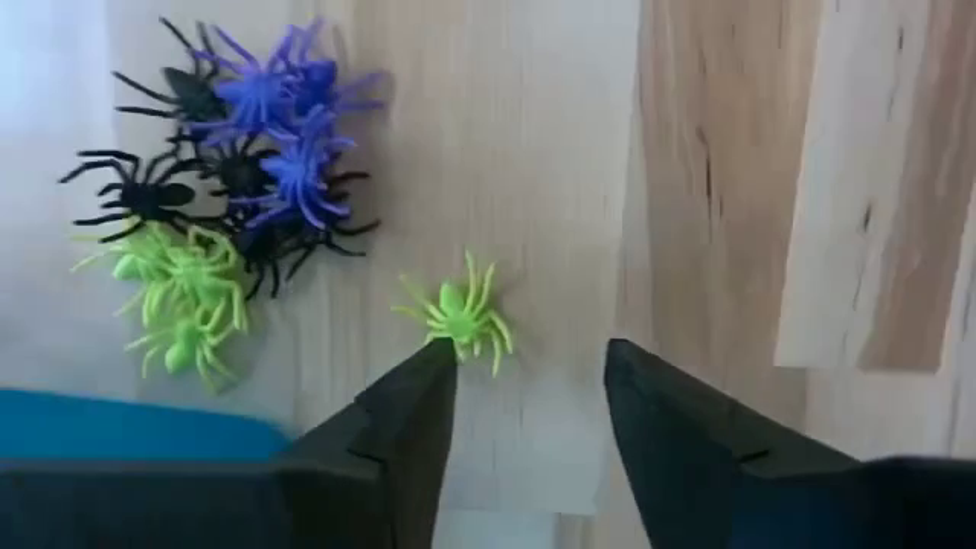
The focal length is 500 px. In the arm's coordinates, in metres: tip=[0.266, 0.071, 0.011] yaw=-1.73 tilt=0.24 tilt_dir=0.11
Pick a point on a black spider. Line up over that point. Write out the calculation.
Black spider: at (150, 195)
Spot straight below the gripper: (534, 339)
Error right in the image ~ -0.097 m
Error up in the image ~ 0.038 m
Image right, in the arm's axes = (cos(yaw), sin(yaw)) = (cos(-1.73), sin(-1.73)) = (-0.159, -0.987)
Image up, in the arm's axes = (-sin(yaw), cos(yaw)) = (0.987, -0.159)
Move = error right * image right + error up * image up = -0.097 * (-0.159, -0.987) + 0.038 * (0.987, -0.159) = (0.053, 0.090) m
New position = tip + move = (0.266, 0.071) + (0.053, 0.090) = (0.319, 0.161) m
Distance to move = sqrt(0.053**2 + 0.090**2) = 0.104 m
Already lined up (within 0.02 m)? 0.104 >= 0.02, so no
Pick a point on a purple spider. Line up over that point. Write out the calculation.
Purple spider: at (260, 93)
Spot straight below the gripper: (534, 339)
Error right in the image ~ -0.066 m
Error up in the image ~ 0.062 m
Image right, in the arm's axes = (cos(yaw), sin(yaw)) = (cos(-1.73), sin(-1.73)) = (-0.159, -0.987)
Image up, in the arm's axes = (-sin(yaw), cos(yaw)) = (0.987, -0.159)
Move = error right * image right + error up * image up = -0.066 * (-0.159, -0.987) + 0.062 * (0.987, -0.159) = (0.072, 0.055) m
New position = tip + move = (0.266, 0.071) + (0.072, 0.055) = (0.338, 0.126) m
Distance to move = sqrt(0.072**2 + 0.055**2) = 0.091 m
Already lined up (within 0.02 m)? 0.091 >= 0.02, so no
